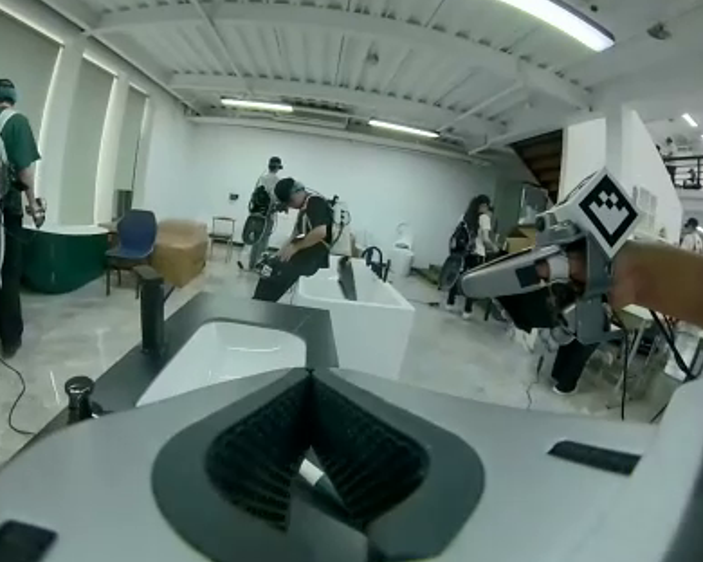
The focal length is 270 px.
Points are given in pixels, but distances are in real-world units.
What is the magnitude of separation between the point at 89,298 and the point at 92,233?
0.699 meters

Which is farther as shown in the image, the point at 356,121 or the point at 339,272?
the point at 356,121

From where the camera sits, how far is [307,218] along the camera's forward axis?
6.718 ft

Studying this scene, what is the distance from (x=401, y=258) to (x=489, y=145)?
2599 millimetres

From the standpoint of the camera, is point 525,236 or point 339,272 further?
point 525,236

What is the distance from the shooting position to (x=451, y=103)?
3.552 meters

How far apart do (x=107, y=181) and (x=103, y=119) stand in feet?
2.810

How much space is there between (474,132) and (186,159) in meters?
5.138

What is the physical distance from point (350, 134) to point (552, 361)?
13.894 ft

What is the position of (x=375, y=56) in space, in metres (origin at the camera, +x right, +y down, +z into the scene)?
(0.357, -2.565, 2.513)

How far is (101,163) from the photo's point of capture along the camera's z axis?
8.272ft

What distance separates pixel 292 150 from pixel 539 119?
152.91 inches

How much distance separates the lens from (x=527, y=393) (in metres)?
2.064

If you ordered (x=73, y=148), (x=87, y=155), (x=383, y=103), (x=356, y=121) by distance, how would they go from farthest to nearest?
(x=356, y=121)
(x=383, y=103)
(x=87, y=155)
(x=73, y=148)

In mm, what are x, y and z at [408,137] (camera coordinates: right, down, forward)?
(1054, -2477, 4346)

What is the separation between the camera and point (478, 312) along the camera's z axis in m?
3.925

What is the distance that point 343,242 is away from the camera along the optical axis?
2165 mm

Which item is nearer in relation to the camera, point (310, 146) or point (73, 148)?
point (73, 148)

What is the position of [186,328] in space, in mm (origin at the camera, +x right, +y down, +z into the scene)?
(-444, 144, 669)

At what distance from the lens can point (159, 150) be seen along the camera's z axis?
3646mm

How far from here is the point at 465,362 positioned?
249.2 cm

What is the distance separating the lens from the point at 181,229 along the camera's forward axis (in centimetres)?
292.0

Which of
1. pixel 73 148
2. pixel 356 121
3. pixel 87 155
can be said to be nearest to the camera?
pixel 73 148
